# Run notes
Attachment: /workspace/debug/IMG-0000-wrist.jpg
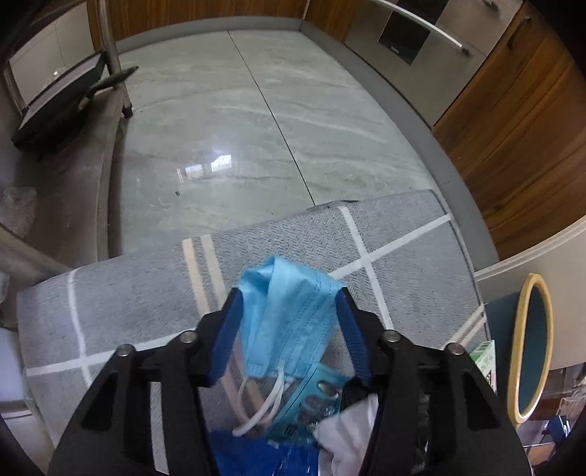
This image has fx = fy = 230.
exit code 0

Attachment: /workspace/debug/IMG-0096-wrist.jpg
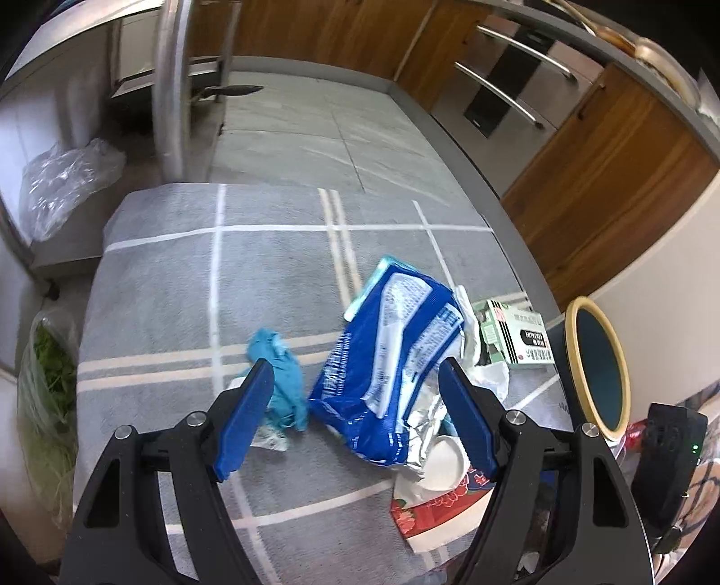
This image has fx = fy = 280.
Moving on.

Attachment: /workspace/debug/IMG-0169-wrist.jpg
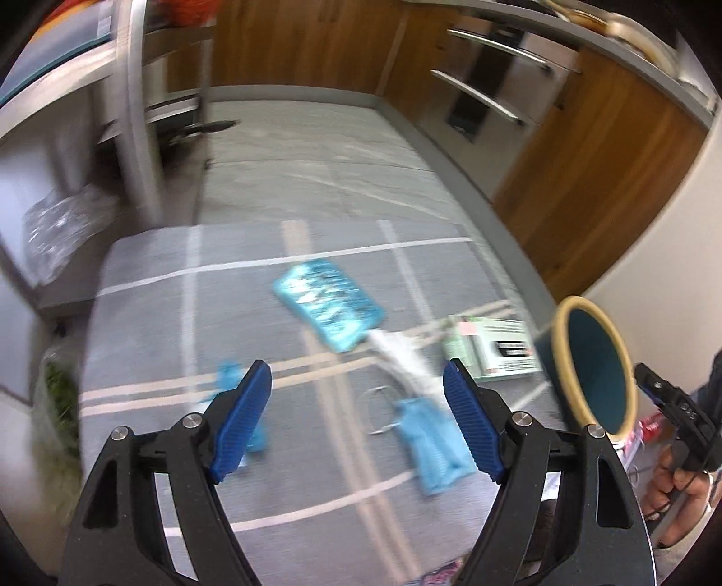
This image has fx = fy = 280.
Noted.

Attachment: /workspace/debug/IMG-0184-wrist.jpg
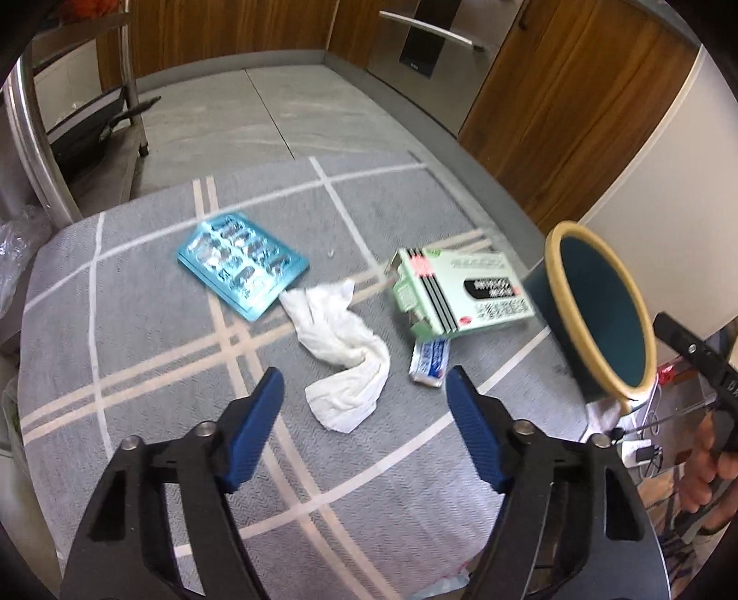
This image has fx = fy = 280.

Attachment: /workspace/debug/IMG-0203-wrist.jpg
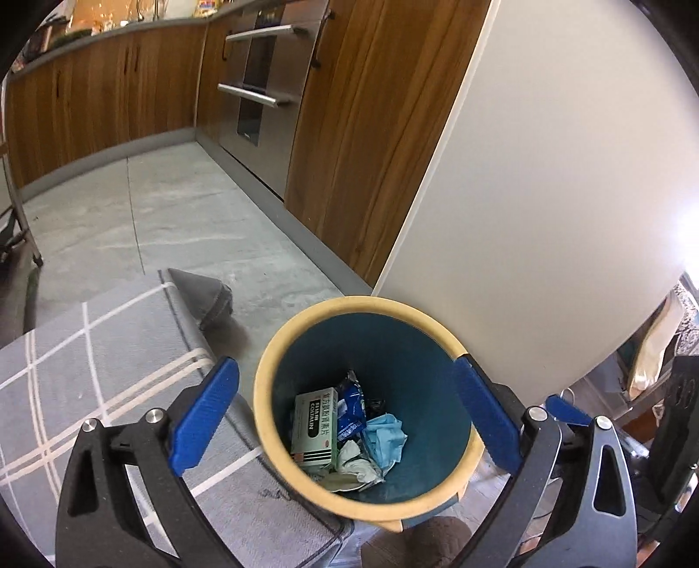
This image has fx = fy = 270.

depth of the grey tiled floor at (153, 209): 75.3 centimetres
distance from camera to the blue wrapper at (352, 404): 38.3 centimetres
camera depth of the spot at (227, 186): 94.9 centimetres
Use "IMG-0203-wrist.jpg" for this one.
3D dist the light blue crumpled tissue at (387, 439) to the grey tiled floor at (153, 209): 99.1 centimetres
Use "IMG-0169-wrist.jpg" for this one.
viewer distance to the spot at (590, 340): 38.8 centimetres
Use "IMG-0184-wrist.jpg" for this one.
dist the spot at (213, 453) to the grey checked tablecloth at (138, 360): 14.8 centimetres
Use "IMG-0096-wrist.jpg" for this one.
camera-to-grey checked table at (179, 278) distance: 19.8 centimetres
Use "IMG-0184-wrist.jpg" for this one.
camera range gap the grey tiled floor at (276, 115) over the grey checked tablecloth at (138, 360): 59.8 centimetres
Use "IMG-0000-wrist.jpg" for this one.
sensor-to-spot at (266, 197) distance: 45.3 centimetres
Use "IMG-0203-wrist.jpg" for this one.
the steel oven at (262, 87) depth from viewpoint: 61.4 centimetres
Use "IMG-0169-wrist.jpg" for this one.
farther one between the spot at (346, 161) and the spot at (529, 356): The spot at (346, 161)
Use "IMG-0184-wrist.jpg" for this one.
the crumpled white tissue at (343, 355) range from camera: 17.9 centimetres
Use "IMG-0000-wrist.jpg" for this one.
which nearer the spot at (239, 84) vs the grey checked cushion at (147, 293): The grey checked cushion at (147, 293)
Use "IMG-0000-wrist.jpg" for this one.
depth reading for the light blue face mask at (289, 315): 11.5 centimetres
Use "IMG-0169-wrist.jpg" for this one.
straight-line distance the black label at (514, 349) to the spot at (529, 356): 3.0 centimetres
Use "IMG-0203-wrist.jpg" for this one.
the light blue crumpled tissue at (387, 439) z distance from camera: 36.8 centimetres
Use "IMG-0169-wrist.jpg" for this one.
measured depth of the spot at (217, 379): 20.6 centimetres
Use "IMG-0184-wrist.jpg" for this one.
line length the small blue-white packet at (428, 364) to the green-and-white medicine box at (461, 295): 5.5 centimetres
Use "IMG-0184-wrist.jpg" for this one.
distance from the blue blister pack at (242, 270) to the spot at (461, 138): 74.0 centimetres
